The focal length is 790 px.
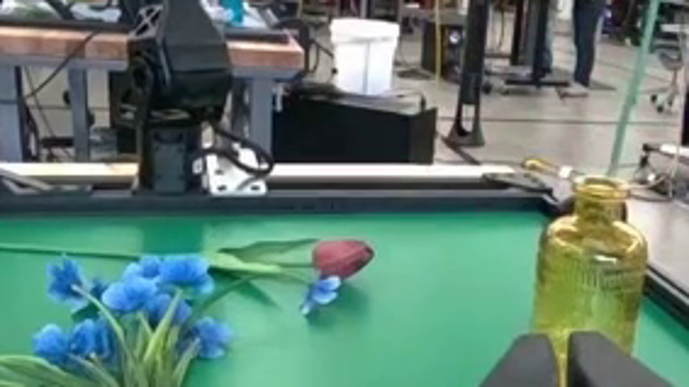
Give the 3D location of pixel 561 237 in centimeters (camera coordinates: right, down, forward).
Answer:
(12.7, 2.5, 44.6)

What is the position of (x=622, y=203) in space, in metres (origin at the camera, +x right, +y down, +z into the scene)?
(0.162, 0.005, 0.439)

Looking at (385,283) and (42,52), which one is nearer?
(385,283)

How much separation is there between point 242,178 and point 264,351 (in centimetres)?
31.2

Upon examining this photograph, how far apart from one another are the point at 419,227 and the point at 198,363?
0.307 meters

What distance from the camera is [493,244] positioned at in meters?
0.702

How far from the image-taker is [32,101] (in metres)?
2.234

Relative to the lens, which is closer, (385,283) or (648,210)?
(385,283)

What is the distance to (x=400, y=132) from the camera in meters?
2.809

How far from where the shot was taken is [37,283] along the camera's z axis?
594 mm

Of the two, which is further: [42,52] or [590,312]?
[42,52]

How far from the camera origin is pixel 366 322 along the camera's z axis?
544mm

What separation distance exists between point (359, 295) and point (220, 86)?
0.246 metres

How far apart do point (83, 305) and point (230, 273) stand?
0.142 metres

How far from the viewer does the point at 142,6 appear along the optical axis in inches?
27.81

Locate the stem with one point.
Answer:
[653,32]

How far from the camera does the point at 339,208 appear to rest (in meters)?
0.774

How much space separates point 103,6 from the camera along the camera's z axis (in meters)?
2.489
